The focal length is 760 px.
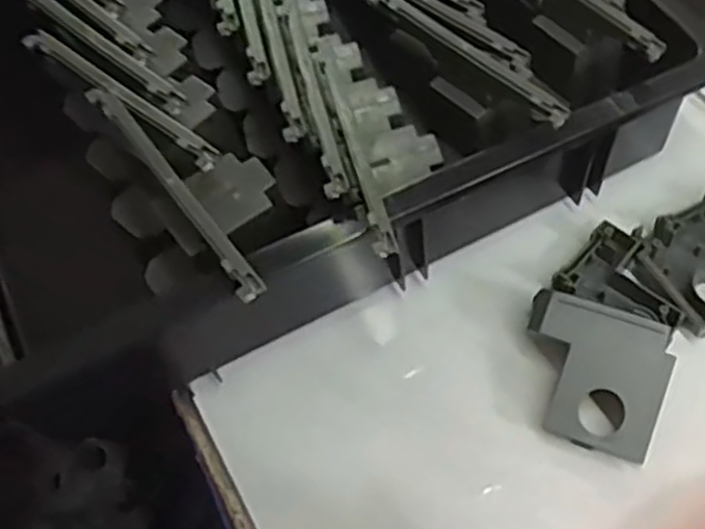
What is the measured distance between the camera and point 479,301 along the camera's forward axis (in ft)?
1.511

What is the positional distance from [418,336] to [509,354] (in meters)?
0.055

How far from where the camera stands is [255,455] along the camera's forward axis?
431 millimetres

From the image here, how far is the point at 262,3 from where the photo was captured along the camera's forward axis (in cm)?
45.2

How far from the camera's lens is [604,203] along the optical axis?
486 mm

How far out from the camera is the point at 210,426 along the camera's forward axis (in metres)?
0.438

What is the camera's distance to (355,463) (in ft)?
1.398

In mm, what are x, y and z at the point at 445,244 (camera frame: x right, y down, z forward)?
(60, -12, 473)

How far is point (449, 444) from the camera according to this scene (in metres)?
0.423

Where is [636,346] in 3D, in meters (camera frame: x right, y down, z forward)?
(0.153, 0.044, 0.386)

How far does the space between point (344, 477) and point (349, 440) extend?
0.020 metres

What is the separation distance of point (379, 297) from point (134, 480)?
498mm

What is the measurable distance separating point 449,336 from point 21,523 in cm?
61.6

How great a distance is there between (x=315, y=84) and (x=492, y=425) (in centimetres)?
20.9

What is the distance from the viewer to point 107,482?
89.2 cm

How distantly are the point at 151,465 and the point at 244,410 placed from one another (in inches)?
18.12

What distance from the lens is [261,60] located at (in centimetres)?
42.7

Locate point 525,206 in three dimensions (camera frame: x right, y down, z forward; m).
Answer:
(0.114, -0.038, 0.484)
